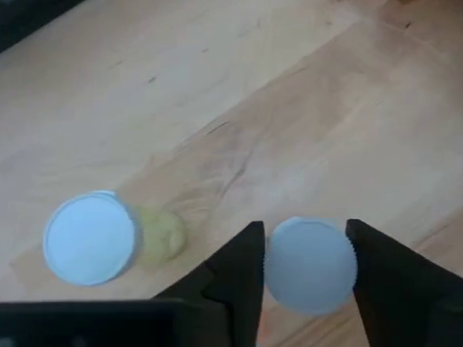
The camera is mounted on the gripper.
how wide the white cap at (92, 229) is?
approx. 2.6 cm

